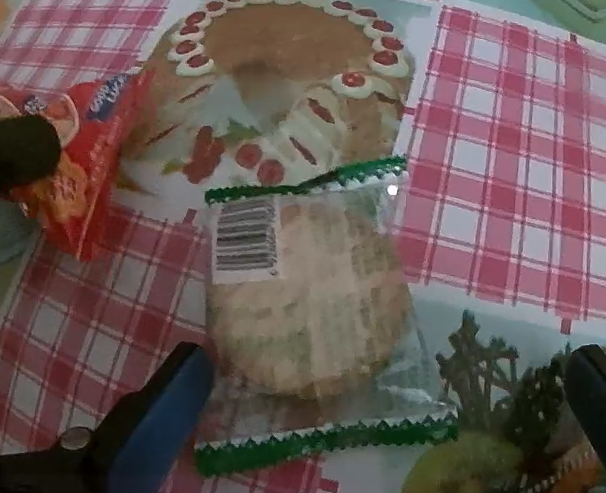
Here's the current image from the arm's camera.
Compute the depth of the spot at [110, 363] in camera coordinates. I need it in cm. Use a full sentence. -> Judging by eye, the spot at [110, 363] is 12.3 cm from the camera.
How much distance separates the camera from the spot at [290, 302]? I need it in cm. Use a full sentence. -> The camera sees the spot at [290, 302] at a depth of 10.6 cm.
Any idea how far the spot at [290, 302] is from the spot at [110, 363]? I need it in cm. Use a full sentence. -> In the real scene, the spot at [290, 302] and the spot at [110, 363] are separated by 6.4 cm, point to point.
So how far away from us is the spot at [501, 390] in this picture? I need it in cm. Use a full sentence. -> The spot at [501, 390] is at a depth of 10.9 cm.
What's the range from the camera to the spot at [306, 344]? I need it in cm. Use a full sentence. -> The spot at [306, 344] is at a depth of 10.3 cm.
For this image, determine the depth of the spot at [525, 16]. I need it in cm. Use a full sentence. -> The z-distance from the camera to the spot at [525, 16] is 15.2 cm.
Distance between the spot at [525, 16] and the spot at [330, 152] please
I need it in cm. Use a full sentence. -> The spot at [330, 152] lies at a distance from the spot at [525, 16] of about 11.0 cm.
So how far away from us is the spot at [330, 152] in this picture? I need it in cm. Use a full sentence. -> The z-distance from the camera to the spot at [330, 152] is 14.1 cm.
